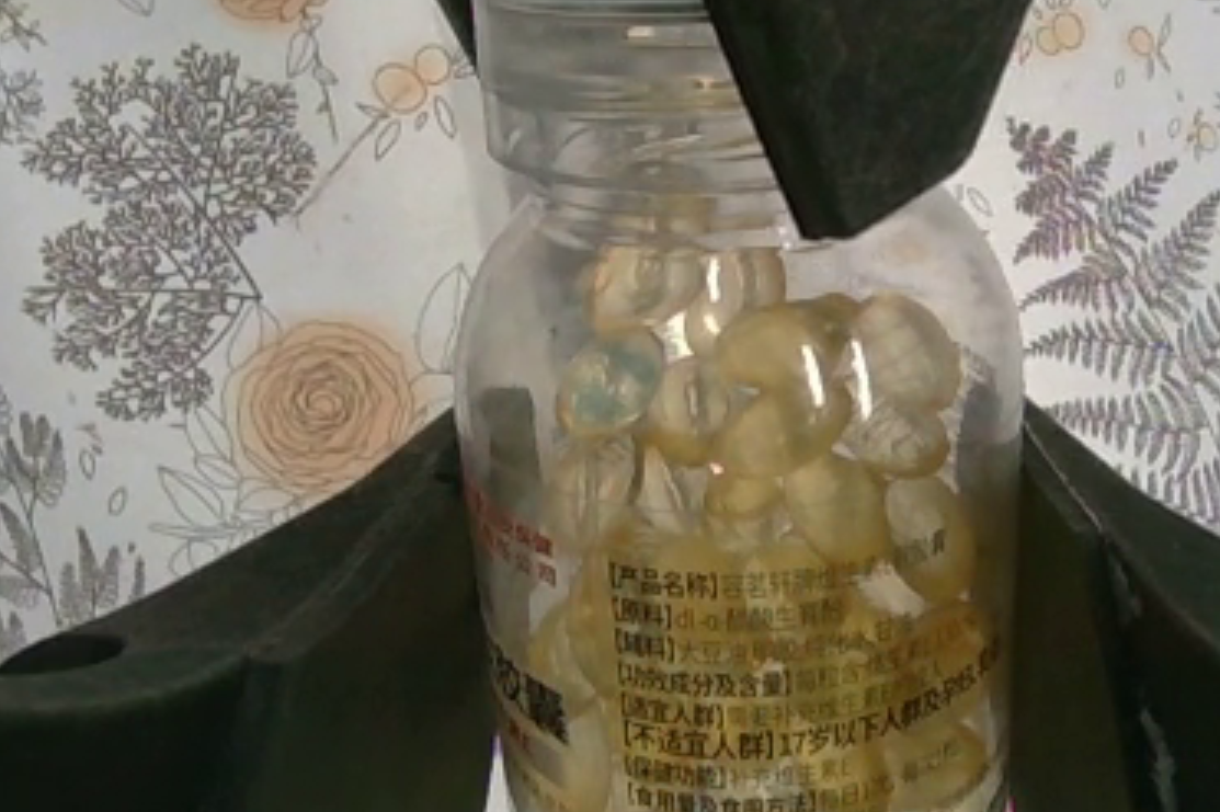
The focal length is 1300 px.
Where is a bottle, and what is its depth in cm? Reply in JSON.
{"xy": [741, 435], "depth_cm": 9.5}
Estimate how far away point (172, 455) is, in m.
0.280
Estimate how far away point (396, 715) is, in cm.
9.4
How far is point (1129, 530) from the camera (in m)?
0.099
